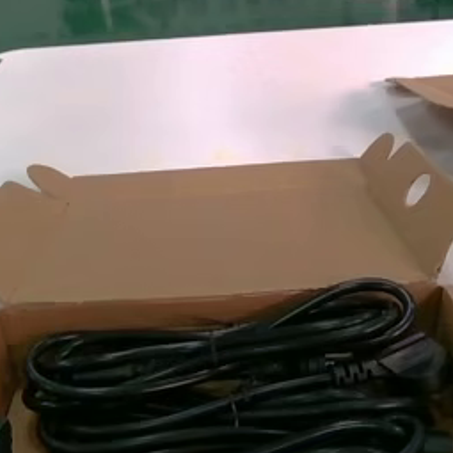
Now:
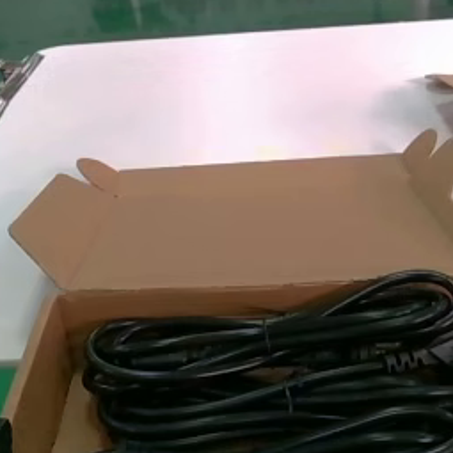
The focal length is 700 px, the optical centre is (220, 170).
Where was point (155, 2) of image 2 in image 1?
[126, 5]
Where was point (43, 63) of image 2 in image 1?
[0, 66]
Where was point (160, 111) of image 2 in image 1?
[117, 115]
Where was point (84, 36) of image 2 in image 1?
[54, 39]
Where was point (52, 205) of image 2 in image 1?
out of view
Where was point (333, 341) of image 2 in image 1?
[281, 353]
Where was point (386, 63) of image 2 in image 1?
[346, 66]
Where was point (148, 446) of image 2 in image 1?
out of view
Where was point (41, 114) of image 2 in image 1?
out of view
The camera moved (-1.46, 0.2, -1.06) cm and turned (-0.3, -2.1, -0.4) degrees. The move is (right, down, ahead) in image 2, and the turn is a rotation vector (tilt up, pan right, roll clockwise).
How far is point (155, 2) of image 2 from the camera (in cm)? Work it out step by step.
Match in image 1: (126, 5)
Lens distortion: small
Corrected for the turn = (126, 5) rotated by (0.3, 2.1, 0.4) degrees = (153, 1)
Shift in x = 153 - 155 = -2 px, too small to triangulate
Estimated depth ≈ 392.0 cm
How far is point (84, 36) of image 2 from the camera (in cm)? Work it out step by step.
Match in image 1: (54, 39)
Lens distortion: small
Corrected for the turn = (54, 39) rotated by (0.3, 2.1, 0.4) degrees = (82, 35)
Shift in x = 82 - 84 = -2 px, too small to triangulate
Estimated depth ≈ 346.7 cm
